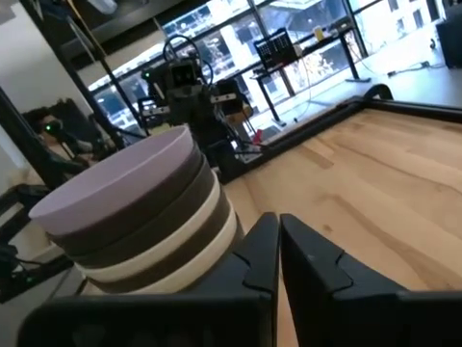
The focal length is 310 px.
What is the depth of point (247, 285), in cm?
6.0
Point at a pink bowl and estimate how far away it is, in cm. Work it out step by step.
Pixel: (99, 192)
Edges: (41, 225), (191, 139)
Size in pixels = sqrt((191 - 41)**2 + (225 - 139)**2) = 173 px
True size ~ 12.8 cm
Distance from the camera = focal length * true size / size in pixels = 310 * 12.8 / 173 = 22.9 cm
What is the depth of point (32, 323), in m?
0.034
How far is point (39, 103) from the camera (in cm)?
362.9
